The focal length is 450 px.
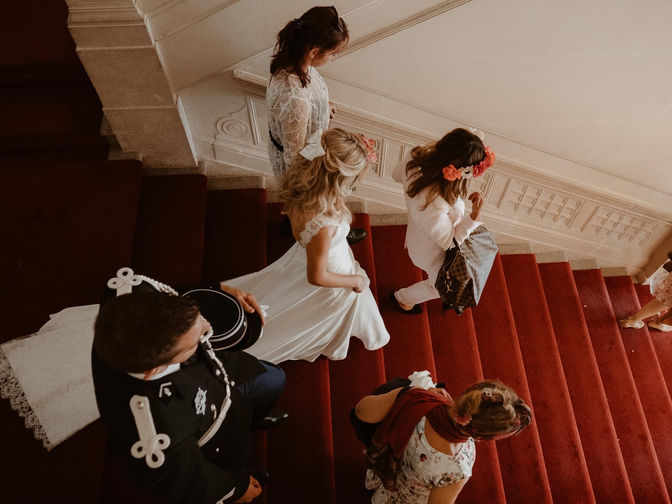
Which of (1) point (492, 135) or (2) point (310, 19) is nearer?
(2) point (310, 19)

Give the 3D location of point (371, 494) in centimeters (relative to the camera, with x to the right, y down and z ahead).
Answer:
(21, 143, 264)

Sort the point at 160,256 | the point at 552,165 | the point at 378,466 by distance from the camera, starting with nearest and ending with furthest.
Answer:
the point at 378,466 < the point at 160,256 < the point at 552,165

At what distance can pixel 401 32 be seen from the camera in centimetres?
291

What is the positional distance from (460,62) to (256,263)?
1.98m

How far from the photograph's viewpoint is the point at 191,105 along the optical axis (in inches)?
124

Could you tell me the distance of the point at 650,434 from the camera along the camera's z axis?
3.86 m

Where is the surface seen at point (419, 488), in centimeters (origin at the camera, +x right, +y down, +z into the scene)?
(38, 107, 204)

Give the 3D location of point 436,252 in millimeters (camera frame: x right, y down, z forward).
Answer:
(649, 1, 2890)

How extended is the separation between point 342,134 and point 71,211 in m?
1.95

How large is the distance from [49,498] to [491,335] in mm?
3033

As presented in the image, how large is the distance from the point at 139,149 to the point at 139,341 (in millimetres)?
2387

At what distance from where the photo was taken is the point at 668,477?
3700mm

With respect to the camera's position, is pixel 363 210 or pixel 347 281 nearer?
pixel 347 281

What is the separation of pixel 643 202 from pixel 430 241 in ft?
8.36

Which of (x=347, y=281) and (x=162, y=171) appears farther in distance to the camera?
(x=162, y=171)

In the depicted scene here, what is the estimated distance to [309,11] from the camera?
2.30 metres

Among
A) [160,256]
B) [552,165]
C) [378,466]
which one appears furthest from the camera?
[552,165]

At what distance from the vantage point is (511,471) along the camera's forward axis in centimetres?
310

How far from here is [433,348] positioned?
3372 mm

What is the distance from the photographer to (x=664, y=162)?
147 inches

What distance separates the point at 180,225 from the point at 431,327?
6.56ft

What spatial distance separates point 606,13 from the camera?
2.83m
